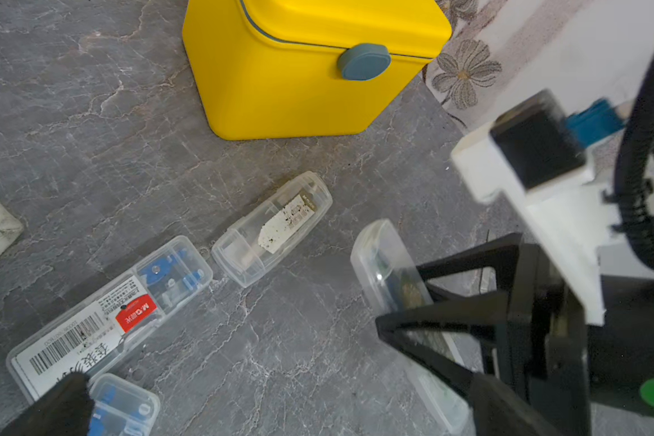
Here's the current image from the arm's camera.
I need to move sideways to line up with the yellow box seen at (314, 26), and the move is 2.4 cm to the right.
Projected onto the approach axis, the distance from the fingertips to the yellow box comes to 22.3 cm.
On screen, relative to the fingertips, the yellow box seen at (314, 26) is higher.
